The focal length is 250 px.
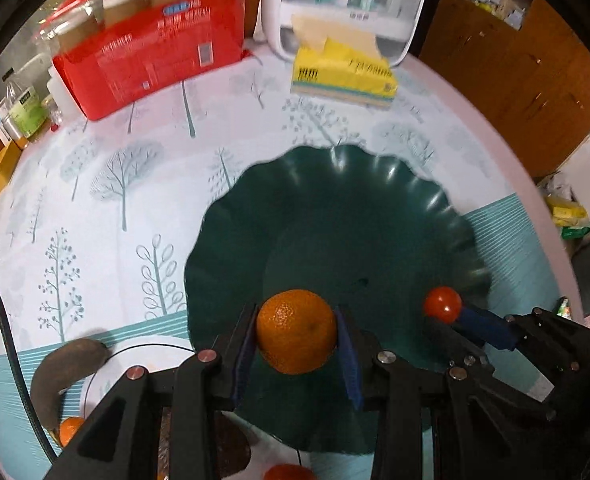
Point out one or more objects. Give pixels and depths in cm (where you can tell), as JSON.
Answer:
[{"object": "red package", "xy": [150, 54]}, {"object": "orange mandarin", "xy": [296, 330], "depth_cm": 9.3}, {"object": "white clear-fronted container", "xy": [345, 14]}, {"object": "dark brown banana", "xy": [61, 371]}, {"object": "dark green scalloped plate", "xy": [334, 201], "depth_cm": 20.2}, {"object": "yellow tissue box", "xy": [345, 74], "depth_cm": 24.5}]

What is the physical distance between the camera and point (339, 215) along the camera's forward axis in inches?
7.77

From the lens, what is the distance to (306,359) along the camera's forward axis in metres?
0.10

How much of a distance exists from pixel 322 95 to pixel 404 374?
1.031 ft

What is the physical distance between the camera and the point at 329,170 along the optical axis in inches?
8.00

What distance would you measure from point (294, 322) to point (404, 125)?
29.3cm

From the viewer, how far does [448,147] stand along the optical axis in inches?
10.45

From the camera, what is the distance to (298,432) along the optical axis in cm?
11.5

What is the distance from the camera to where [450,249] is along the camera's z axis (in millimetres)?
181

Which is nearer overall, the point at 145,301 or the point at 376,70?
the point at 145,301

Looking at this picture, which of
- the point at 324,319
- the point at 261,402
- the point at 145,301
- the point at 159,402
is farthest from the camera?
the point at 145,301

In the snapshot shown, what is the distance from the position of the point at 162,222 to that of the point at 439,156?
314mm

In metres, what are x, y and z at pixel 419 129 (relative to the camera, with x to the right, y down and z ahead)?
(0.166, -0.149, 0.273)

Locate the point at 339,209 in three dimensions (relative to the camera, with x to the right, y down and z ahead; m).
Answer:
(0.037, -0.025, 0.200)

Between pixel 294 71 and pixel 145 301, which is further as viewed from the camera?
pixel 294 71

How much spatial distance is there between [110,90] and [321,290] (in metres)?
0.38

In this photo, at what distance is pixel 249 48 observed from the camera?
35.2 centimetres

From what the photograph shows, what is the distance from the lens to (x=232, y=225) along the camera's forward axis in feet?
0.57
